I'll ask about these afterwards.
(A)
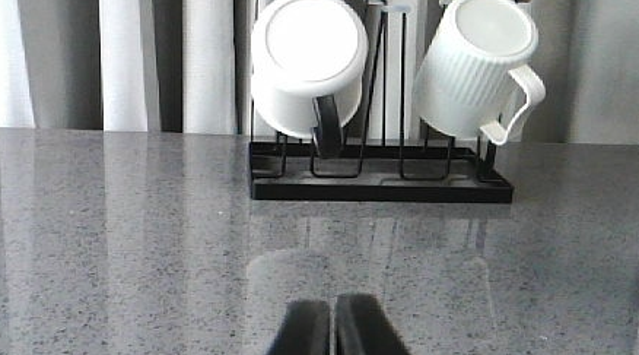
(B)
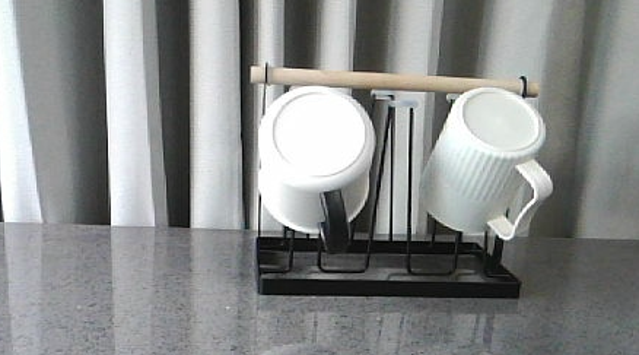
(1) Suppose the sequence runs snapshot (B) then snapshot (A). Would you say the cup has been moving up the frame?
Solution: yes
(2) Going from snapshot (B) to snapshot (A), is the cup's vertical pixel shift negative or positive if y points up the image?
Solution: positive
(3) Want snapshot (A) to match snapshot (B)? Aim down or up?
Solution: up
